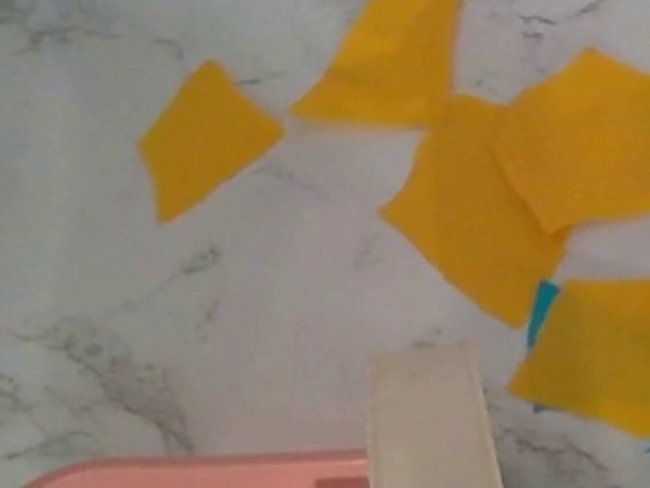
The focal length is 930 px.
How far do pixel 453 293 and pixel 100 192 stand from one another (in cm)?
14.0

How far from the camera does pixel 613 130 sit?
0.917 feet

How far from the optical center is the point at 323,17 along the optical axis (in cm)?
34.5

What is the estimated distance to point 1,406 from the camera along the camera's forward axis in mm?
320

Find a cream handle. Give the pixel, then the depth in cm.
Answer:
(436, 470), 15.5 cm

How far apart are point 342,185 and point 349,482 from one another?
0.101m

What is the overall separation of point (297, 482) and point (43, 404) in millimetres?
102

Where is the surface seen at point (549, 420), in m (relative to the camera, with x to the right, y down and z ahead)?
(0.061, 0.048, 0.249)

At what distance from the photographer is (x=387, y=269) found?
28.8 cm

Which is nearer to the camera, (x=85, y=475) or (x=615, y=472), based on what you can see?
(x=615, y=472)

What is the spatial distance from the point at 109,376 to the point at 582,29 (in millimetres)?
191

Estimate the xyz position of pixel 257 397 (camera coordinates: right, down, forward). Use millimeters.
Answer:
(-19, 46, 286)

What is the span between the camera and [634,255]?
0.259m

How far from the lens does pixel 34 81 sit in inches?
15.17

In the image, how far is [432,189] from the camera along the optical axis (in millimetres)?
295

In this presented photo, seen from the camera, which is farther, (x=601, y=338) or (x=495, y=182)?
(x=495, y=182)

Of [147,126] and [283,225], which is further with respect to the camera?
[147,126]

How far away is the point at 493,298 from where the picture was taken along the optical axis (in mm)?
271
